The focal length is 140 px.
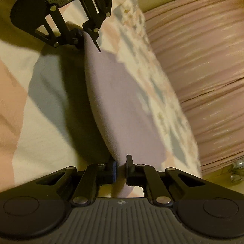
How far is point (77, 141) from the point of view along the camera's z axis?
0.447ft

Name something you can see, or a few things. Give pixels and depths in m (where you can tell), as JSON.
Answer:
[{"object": "pink bed skirt", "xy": [223, 79], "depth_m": 1.553}, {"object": "bedspread", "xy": [35, 104], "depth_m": 0.106}, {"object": "lilac garment", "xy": [121, 104]}]

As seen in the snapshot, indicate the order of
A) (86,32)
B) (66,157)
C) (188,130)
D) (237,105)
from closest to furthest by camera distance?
1. (66,157)
2. (86,32)
3. (188,130)
4. (237,105)

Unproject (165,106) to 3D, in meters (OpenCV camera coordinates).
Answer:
(0.214, -0.078, 0.656)

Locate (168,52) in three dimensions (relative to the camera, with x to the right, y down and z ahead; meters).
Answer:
(0.690, -1.064, 1.834)

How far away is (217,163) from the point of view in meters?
1.802

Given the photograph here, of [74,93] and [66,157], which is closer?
[66,157]

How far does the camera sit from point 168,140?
0.454 meters

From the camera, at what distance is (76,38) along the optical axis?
0.151 m

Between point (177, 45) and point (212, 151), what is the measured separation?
1.728m

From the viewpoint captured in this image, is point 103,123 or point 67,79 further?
point 67,79

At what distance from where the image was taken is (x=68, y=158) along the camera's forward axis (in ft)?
0.394

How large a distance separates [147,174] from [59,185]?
0.175 feet

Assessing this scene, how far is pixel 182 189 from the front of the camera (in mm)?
61

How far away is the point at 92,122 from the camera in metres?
0.163

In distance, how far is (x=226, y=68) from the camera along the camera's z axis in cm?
149.2

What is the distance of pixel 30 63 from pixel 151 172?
14.9 centimetres

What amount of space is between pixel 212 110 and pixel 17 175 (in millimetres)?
2179
